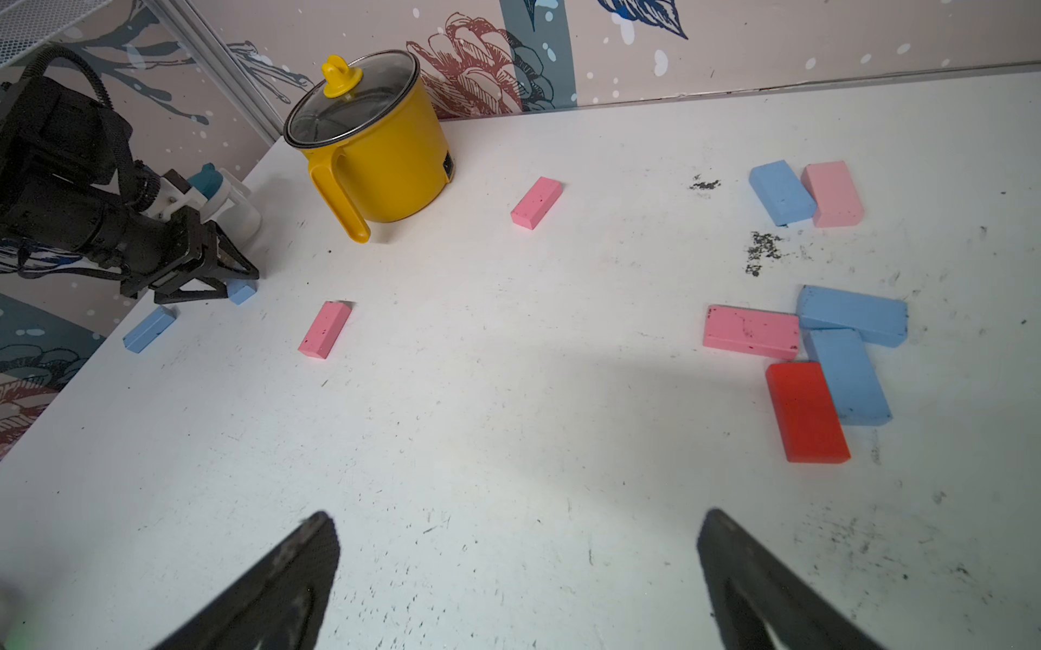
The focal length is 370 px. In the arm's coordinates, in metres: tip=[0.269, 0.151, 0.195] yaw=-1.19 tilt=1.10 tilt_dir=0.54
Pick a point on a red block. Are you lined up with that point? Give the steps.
Red block: pixel (808, 410)
Where the gripper would land, going straight down: (597, 569)
Error right in the picture ≈ 0.148 m
Error up in the picture ≈ 0.082 m
Picture right, in the arm's axes = (cos(yaw), sin(yaw)) = (cos(-1.19), sin(-1.19)) = (0.372, -0.928)
Picture up, in the arm's axes = (-sin(yaw), cos(yaw)) = (0.928, 0.372)
Move = error right × picture right + error up × picture up = 0.148 × (0.372, -0.928) + 0.082 × (0.928, 0.372) = (0.131, -0.107) m
Target = tip + move = (0.269, 0.151) + (0.131, -0.107) = (0.400, 0.044) m
Distance to move = √(0.131² + (-0.107)²) = 0.169 m
Lined up (within 0.02 m)? 0.169 ≥ 0.02, so no
